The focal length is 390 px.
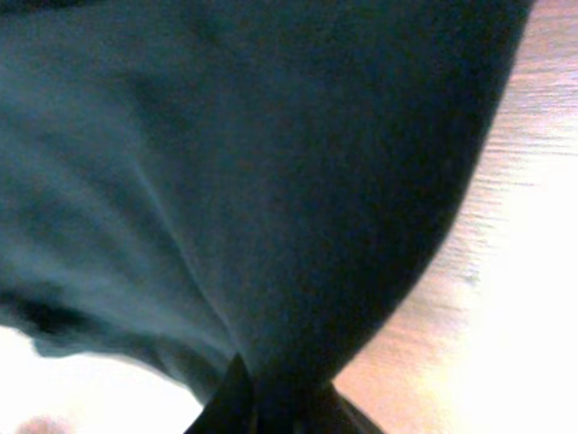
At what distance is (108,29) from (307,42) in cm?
6.8

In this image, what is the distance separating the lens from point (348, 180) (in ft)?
0.403

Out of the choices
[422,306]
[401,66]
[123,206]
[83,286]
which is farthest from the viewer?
[83,286]

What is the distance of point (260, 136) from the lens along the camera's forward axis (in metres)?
0.128

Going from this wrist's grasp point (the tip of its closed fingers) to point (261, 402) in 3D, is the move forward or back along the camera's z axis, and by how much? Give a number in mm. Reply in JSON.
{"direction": "back", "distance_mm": 30}

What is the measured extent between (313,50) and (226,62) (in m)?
0.028

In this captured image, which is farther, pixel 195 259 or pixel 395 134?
pixel 195 259

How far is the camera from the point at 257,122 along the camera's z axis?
12.6cm

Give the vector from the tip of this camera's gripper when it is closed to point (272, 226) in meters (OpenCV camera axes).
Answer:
(-0.002, -0.031, 0.040)

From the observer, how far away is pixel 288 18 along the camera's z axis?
10.5 cm

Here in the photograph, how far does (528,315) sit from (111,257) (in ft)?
0.549

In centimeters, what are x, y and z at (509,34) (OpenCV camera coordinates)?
(5.3, -4.3, 9.4)

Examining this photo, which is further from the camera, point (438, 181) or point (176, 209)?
point (176, 209)

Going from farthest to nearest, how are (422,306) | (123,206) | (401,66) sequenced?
(123,206) → (422,306) → (401,66)

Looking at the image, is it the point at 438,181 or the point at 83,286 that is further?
the point at 83,286

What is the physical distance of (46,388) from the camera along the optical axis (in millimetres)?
304

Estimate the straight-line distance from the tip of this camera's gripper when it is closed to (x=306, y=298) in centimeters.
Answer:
4.3

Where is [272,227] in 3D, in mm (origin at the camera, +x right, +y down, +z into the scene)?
(-6, 4, 135)

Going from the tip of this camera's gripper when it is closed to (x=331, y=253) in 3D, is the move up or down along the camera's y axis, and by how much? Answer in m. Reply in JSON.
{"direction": "up", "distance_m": 0.022}

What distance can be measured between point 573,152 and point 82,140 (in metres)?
0.168

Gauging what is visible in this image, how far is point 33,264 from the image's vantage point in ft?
0.668

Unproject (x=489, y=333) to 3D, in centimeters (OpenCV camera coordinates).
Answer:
(6.9, 4.0, 13.6)

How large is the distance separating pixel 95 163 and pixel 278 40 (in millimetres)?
97

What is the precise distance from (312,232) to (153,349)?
124 millimetres

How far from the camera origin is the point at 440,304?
0.453 ft

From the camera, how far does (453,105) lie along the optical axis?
4.11 inches

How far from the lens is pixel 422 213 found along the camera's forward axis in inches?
4.78
